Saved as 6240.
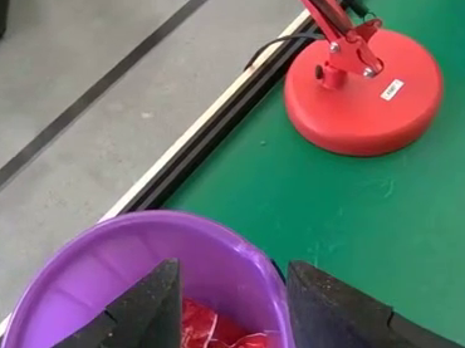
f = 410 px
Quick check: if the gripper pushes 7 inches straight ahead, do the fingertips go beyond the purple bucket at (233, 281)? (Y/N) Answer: Y
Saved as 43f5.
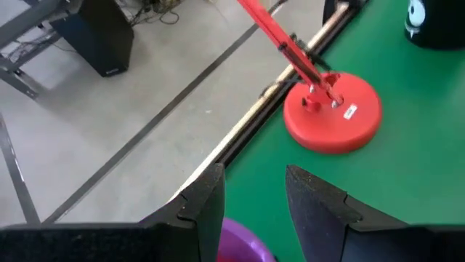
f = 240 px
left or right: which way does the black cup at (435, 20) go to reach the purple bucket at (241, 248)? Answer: left
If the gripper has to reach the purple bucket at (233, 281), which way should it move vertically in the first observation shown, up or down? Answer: down
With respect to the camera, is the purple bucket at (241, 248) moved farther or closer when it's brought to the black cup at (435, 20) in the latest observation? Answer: farther
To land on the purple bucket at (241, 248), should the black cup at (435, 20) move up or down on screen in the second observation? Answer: down
